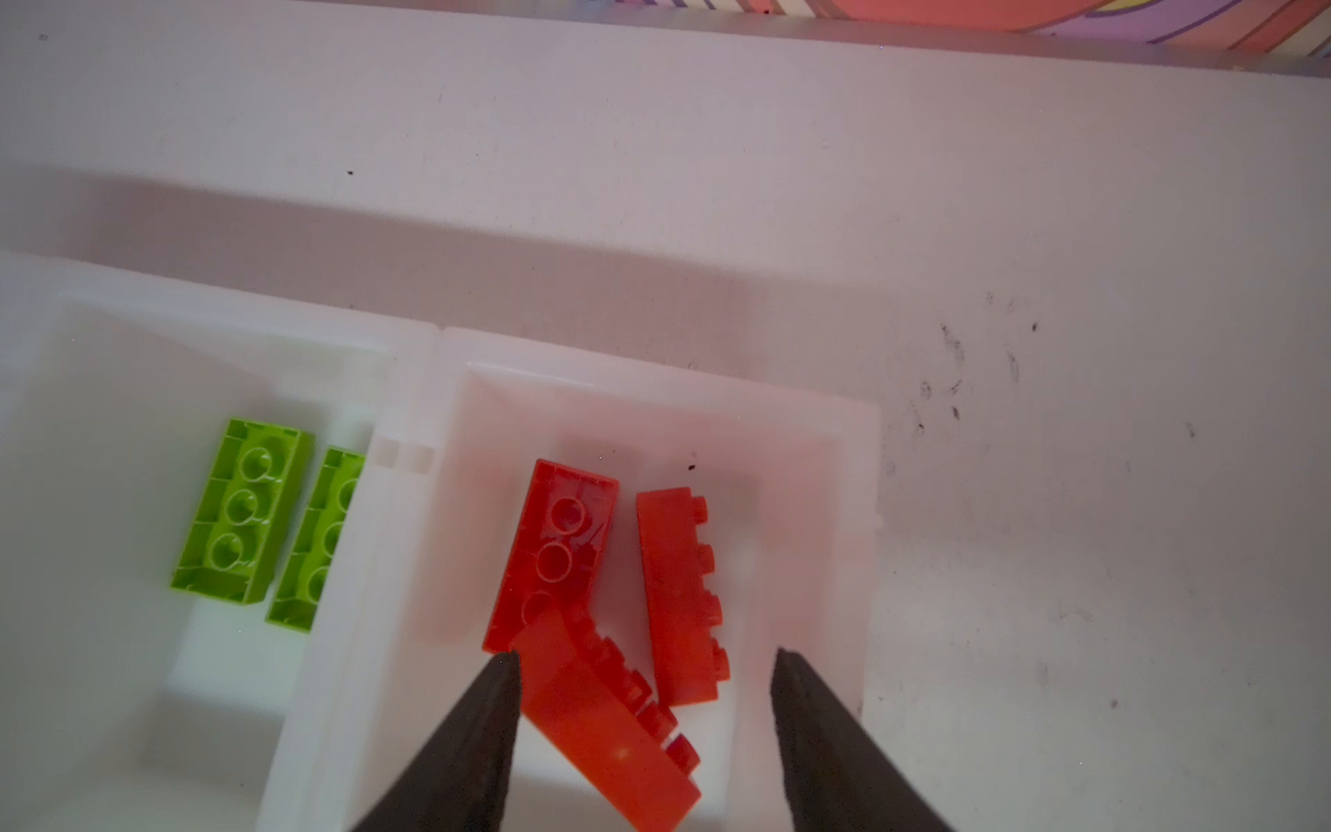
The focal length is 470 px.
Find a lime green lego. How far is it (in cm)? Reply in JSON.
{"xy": [229, 559], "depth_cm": 18.3}
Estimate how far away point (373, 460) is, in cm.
12.1
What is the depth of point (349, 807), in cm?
10.4
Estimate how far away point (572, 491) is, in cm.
17.1
